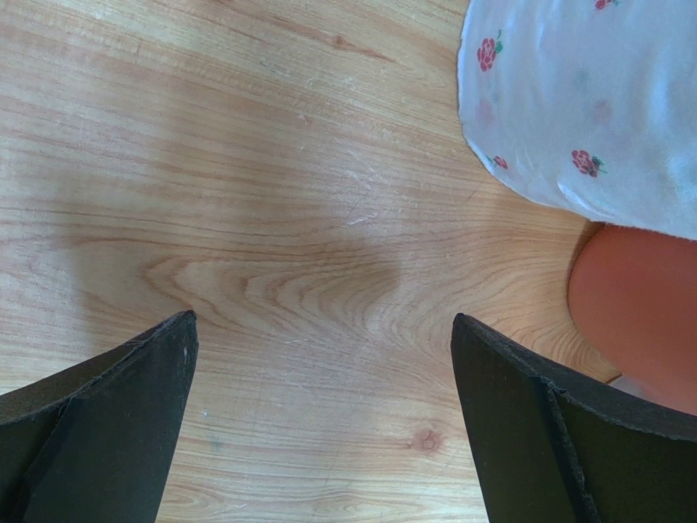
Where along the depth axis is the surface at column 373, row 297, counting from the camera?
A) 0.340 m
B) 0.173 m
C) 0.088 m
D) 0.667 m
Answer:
B)
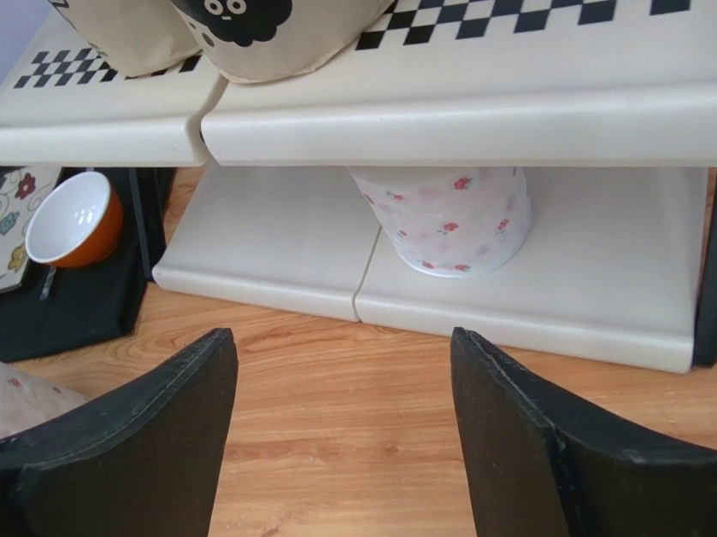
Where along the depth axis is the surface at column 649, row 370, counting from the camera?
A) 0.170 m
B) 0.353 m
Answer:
B)
